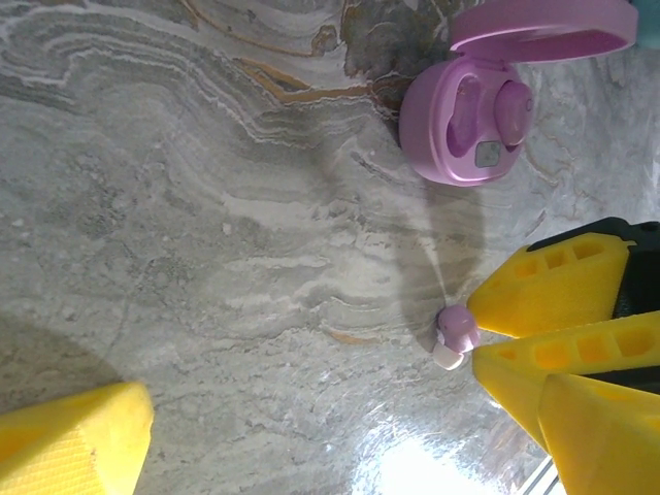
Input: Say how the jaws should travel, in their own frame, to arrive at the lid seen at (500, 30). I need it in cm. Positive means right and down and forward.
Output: [3.9, -7.7, 4.3]
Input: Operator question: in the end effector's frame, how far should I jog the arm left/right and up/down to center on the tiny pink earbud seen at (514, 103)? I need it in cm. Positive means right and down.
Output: [5.8, -5.7]
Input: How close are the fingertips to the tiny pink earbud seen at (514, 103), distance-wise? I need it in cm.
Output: 11.0
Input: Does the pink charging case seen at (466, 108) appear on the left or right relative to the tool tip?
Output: right
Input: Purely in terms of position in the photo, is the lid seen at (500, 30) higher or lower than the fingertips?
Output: Higher
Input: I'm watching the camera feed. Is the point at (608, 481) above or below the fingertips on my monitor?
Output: Below
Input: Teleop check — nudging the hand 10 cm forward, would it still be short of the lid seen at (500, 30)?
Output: Nope
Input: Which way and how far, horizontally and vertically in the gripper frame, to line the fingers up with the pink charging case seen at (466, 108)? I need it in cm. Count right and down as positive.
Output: [3.9, -5.7]
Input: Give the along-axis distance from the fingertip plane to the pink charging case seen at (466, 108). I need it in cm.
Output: 6.5
